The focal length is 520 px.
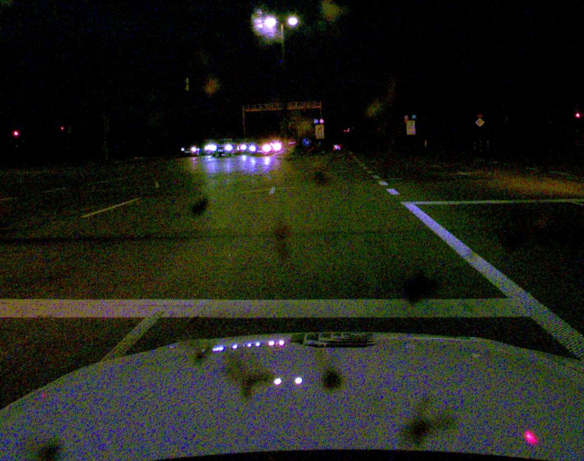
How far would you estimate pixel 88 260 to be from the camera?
713 centimetres

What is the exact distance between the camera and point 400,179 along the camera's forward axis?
732 inches

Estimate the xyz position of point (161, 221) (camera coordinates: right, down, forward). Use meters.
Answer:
(-2.43, -0.19, 10.04)

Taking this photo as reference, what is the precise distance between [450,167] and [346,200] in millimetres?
14174

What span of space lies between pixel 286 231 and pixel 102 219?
4090 millimetres

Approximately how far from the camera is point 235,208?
11.8 meters

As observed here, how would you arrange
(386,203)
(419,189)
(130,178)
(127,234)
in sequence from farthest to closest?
1. (130,178)
2. (419,189)
3. (386,203)
4. (127,234)

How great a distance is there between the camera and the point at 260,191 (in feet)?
51.7

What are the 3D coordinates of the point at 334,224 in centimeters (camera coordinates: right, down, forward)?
(78, -12, 937)

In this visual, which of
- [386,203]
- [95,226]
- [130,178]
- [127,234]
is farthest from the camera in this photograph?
[130,178]

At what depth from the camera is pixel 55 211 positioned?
11.9 meters

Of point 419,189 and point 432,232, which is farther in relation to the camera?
point 419,189

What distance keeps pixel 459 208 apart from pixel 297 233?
13.4ft

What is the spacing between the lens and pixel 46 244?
8158 mm

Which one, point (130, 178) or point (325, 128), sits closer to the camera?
point (130, 178)

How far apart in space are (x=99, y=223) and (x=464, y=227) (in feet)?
21.6

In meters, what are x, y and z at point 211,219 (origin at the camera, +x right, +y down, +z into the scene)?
(-1.53, -0.22, 10.24)

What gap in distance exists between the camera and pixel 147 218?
1062cm

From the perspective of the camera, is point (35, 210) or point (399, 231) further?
point (35, 210)

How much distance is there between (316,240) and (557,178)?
13.2 metres

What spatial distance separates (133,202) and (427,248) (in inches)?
339

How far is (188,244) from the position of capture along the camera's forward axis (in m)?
7.93

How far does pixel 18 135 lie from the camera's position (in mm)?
47523
